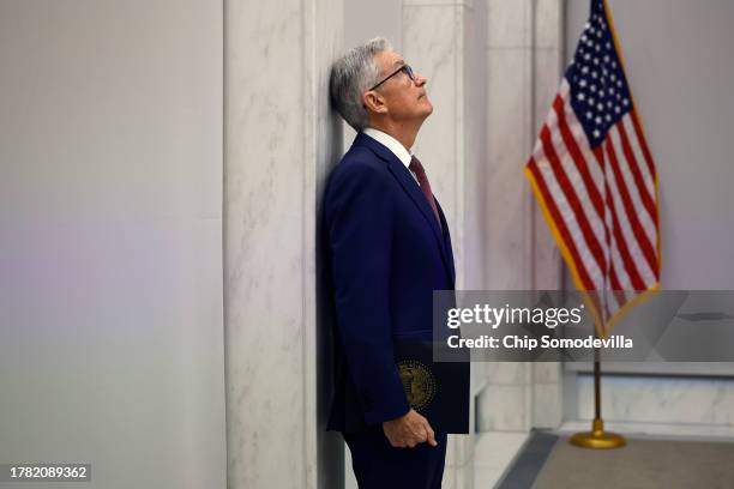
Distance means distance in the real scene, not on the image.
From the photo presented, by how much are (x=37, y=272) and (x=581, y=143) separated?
4396mm

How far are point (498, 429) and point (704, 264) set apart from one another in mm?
1761

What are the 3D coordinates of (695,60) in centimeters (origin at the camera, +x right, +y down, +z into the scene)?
(218, -122, 713)

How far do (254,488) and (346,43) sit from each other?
1712 millimetres

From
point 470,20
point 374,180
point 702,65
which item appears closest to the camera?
point 374,180

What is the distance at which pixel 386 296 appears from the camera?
2.94m

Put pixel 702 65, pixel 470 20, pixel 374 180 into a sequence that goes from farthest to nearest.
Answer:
pixel 702 65
pixel 470 20
pixel 374 180

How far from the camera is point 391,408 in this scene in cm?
291

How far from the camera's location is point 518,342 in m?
7.64

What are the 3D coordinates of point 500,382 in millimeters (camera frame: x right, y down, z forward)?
(888, 920, 7125)

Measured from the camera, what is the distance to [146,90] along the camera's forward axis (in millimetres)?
3104

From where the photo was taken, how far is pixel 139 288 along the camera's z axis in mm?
3094

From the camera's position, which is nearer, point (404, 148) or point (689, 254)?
point (404, 148)

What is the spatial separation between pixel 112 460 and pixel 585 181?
4.25 metres

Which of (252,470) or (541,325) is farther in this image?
(541,325)

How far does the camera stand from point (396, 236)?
10.0 ft

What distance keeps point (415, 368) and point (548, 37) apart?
182 inches

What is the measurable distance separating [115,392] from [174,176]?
0.65 m

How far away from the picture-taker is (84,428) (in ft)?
10.0

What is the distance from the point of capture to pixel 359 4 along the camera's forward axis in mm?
4301

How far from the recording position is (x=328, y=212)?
3.14 metres

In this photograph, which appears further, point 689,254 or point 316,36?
point 689,254

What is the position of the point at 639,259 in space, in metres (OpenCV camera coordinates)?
(1.75, 0.10, 6.87)
